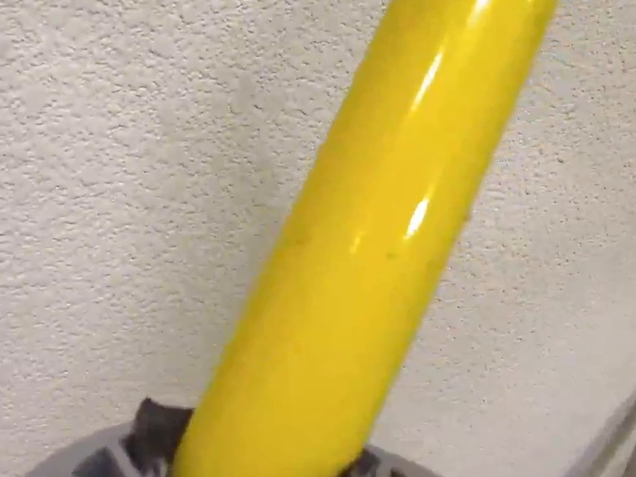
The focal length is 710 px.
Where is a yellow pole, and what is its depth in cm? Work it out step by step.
Position in the image: (285, 416)
Edges: (339, 111), (481, 178)
Size in pixels = √((481 - 339)² + (178 - 111)²) = 157 px
True size ≈ 2.5 cm
Distance from the camera = focal length · true size / size in pixels = 710 · 2.5 / 157 = 11.3 cm
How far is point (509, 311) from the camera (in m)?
0.469
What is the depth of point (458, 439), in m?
0.512
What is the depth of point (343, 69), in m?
0.325
